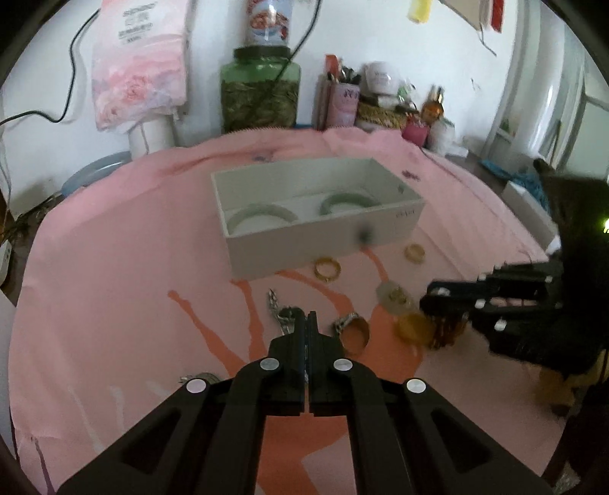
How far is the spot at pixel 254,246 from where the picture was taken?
15.4 centimetres.
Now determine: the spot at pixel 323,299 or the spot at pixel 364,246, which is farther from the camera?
The spot at pixel 364,246.
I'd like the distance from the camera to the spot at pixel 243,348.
14.0 centimetres.
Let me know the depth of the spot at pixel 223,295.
16.4 centimetres.
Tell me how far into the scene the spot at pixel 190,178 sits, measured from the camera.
25.0 centimetres.
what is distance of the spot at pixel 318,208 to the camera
24.4 centimetres.
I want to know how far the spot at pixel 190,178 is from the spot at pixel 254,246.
16.9 centimetres.
